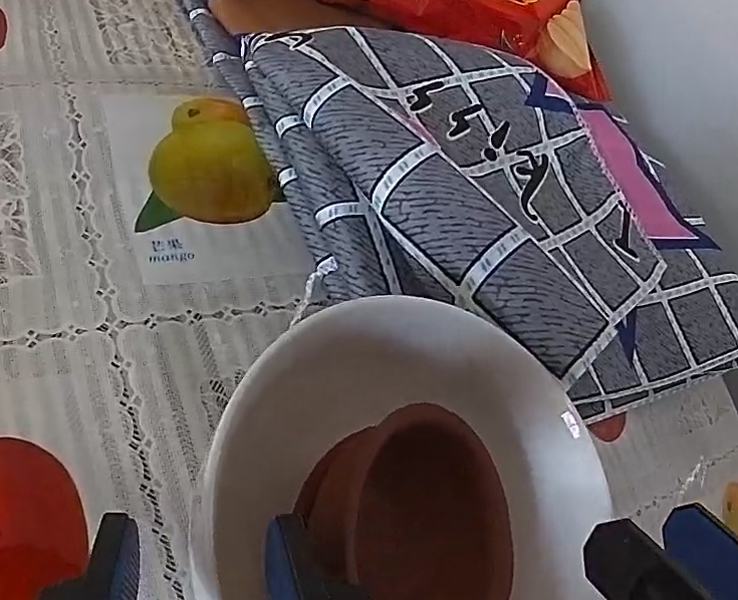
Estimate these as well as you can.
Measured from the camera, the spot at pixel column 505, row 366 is 17.8 cm away.
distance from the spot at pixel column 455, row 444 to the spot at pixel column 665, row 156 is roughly 45.2 cm
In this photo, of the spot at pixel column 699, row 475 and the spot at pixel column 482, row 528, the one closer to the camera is the spot at pixel column 482, row 528.
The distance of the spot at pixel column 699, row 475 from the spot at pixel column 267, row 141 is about 27.5 cm.
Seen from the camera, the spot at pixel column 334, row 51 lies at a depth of 24.1 cm.
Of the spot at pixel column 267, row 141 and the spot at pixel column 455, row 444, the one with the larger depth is the spot at pixel column 267, row 141.
